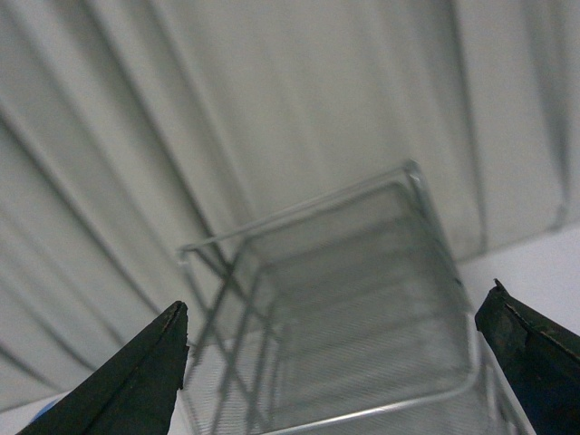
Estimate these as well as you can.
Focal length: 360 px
### Hey, which is nearer the camera, the spot at pixel <223, 420> or the spot at pixel <136, 144>?
the spot at pixel <223, 420>

### Could you estimate how far the spot at pixel <110, 374> is from the camera (millimeters)? A rough figure will do.
roughly 73 millimetres

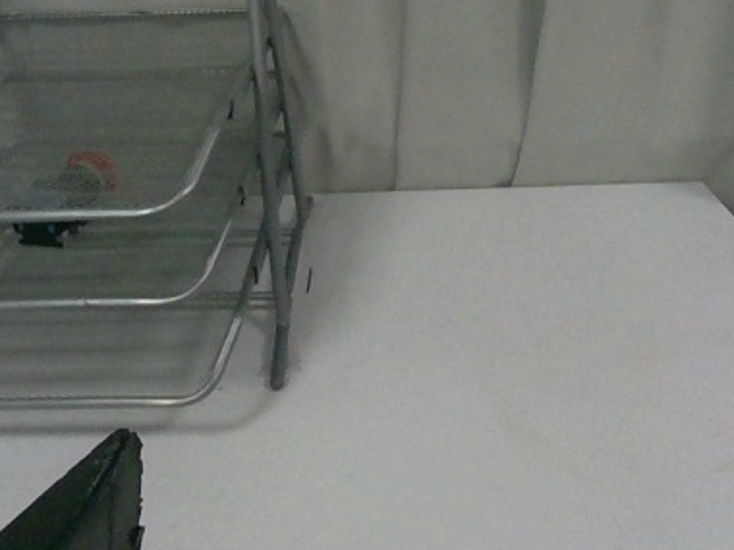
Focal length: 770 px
### Hey, which is nearer the camera, the spot at pixel <493, 232> or the spot at pixel <170, 205>?
the spot at pixel <170, 205>

### Could you estimate how far the spot at pixel <667, 83> is from the camera (millimeters)? A rough figure will do.
roughly 691 millimetres

